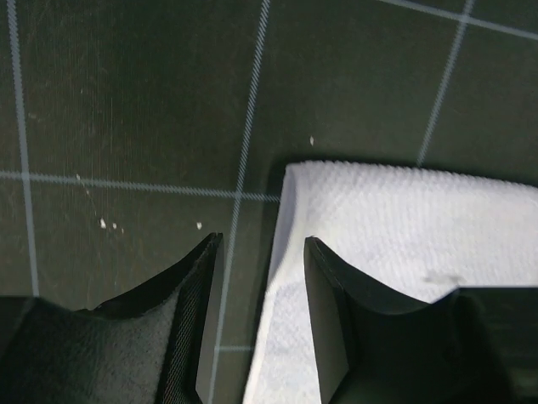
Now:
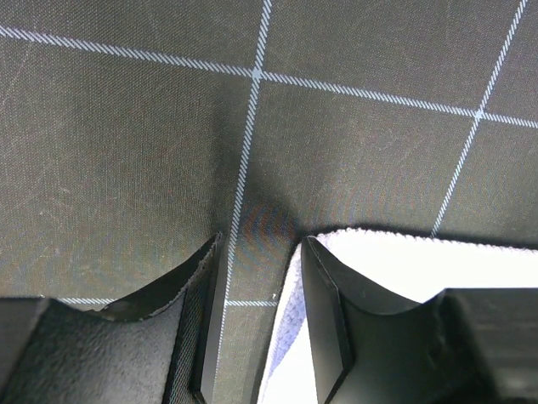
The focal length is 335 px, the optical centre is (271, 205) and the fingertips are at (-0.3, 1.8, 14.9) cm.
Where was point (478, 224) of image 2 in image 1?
[463, 149]
